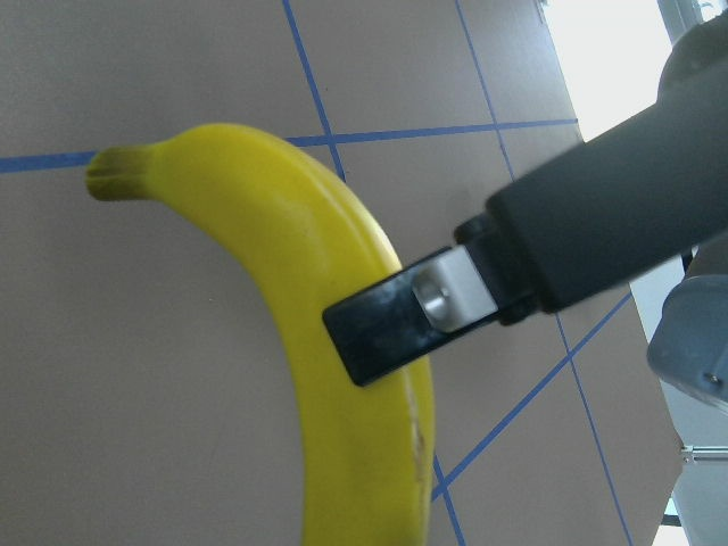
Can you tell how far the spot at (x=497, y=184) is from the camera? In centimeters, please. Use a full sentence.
Relative to the camera, the spot at (x=497, y=184) sits at a depth of 80.8 cm.
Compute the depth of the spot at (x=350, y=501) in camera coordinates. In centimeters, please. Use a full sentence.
The spot at (x=350, y=501) sits 14.1 cm from the camera.
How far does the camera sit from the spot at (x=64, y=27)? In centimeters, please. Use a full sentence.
The spot at (x=64, y=27) lies at roughly 38.3 cm from the camera.
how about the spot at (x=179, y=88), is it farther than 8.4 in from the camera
yep
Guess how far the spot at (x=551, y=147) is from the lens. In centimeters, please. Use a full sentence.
The estimated depth of the spot at (x=551, y=147) from the camera is 98.8 cm.
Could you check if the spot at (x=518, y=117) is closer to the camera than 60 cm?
nope
